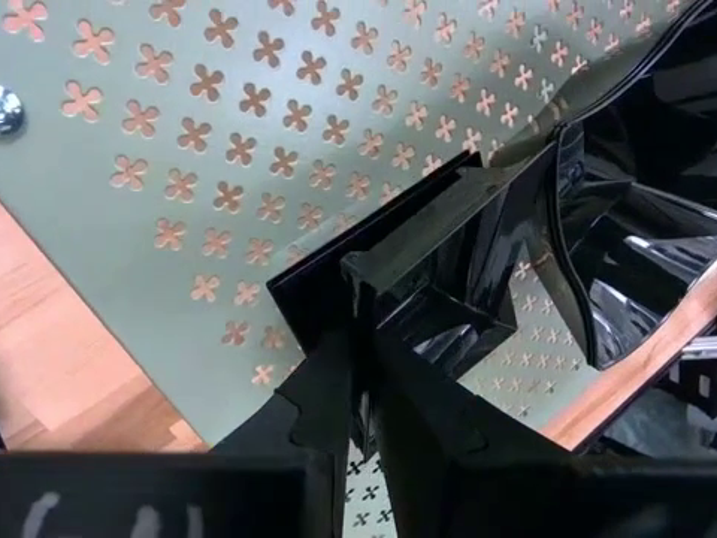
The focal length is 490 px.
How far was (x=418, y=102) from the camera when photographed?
13.0cm

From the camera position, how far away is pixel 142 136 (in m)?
0.095

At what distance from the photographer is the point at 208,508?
1.37 inches

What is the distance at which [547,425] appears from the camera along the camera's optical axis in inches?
8.51

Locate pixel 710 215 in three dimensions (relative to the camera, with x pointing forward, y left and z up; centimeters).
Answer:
(17.3, -12.0, 1.8)

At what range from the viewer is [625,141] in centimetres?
17.4

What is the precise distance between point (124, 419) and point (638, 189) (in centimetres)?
27.7

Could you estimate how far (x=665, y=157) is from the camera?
0.567 ft

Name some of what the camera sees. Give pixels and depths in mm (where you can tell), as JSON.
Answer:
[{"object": "square mini plate", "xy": [417, 271]}, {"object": "green perforated stand", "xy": [217, 133], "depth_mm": 103}]

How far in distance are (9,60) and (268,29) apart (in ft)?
0.160

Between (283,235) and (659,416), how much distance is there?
2.487 meters

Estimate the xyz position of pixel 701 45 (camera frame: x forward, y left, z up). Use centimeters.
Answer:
(15.0, -10.1, 6.6)

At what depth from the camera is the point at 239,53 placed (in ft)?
0.327

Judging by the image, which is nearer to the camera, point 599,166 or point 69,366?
point 599,166

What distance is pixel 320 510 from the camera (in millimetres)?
36

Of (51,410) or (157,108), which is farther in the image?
(51,410)

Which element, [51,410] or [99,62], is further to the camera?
[51,410]

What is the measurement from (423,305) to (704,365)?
797 mm
